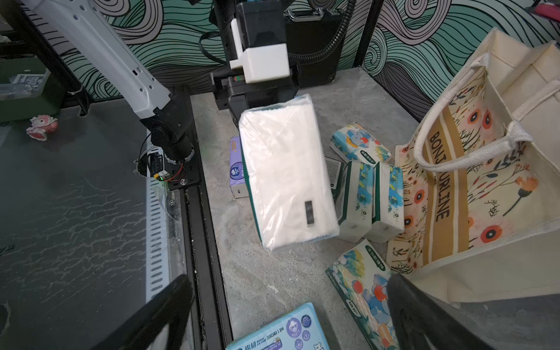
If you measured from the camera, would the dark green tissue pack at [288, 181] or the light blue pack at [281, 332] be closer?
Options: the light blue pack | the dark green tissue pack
the dark green tissue pack
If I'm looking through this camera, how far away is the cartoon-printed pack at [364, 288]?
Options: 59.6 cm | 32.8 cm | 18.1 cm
32.8 cm
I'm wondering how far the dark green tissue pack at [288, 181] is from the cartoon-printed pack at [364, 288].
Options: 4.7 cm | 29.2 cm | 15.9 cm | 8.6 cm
29.2 cm
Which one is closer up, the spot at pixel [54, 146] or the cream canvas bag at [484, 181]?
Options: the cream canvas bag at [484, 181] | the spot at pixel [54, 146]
the cream canvas bag at [484, 181]
